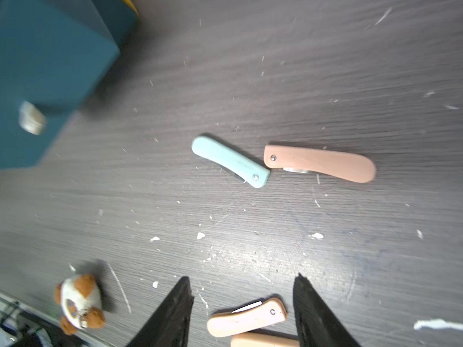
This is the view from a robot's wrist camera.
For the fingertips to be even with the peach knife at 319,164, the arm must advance 103 millimeters.
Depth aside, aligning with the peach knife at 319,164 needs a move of 65 millimeters right and 16 millimeters up.
